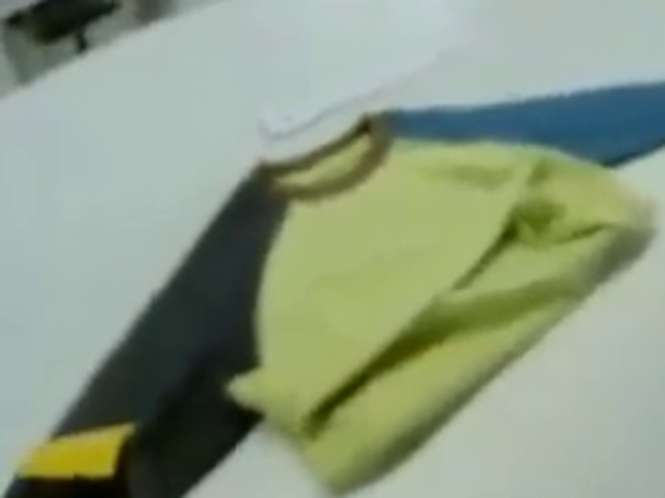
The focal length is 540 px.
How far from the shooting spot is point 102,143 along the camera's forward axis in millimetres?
610

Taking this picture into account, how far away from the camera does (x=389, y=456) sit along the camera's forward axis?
27.6 cm

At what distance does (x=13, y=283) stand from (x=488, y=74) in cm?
54.9

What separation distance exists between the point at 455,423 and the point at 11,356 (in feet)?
1.141

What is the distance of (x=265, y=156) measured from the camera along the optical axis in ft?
1.709

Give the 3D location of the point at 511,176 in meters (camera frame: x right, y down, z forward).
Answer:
(0.143, -0.058, 0.413)

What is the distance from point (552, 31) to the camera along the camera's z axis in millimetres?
644

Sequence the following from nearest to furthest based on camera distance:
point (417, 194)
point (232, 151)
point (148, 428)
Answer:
point (148, 428)
point (417, 194)
point (232, 151)

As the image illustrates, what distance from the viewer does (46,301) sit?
42.0cm

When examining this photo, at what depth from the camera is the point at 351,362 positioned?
0.975ft

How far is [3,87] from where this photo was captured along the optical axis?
1913mm

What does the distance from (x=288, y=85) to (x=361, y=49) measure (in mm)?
123

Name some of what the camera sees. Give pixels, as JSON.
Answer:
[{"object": "garment", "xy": [414, 290]}]

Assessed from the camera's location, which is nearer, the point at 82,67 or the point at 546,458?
the point at 546,458

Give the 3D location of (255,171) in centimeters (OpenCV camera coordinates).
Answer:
(-7.0, -6.7, 47.5)

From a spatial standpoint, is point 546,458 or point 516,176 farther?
point 516,176

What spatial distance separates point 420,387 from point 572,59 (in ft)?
1.564

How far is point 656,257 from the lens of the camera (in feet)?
1.091
